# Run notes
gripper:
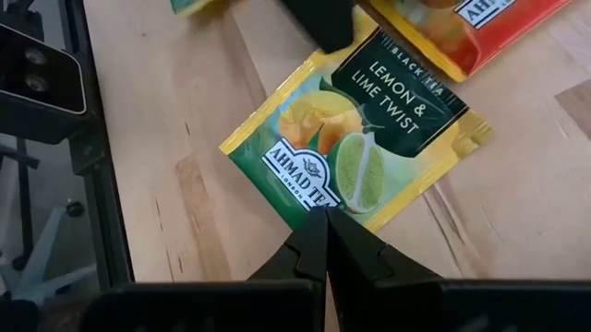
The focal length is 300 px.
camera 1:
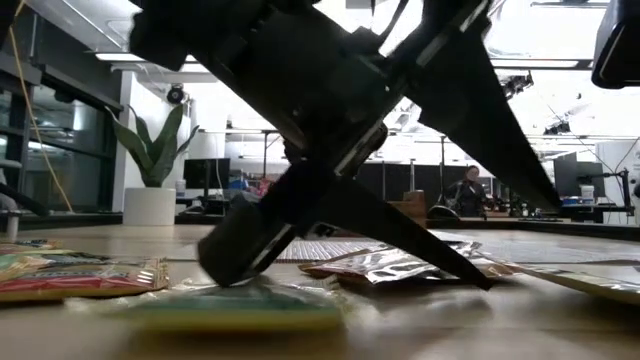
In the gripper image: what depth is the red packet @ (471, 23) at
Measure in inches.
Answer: 4
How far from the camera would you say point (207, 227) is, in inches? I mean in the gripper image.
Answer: 5
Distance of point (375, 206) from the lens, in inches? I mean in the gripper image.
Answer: 4
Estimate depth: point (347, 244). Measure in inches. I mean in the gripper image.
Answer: 3
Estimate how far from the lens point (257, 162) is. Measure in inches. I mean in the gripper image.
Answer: 5
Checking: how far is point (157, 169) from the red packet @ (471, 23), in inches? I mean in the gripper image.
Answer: 6
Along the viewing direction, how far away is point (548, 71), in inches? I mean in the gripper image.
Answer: 4
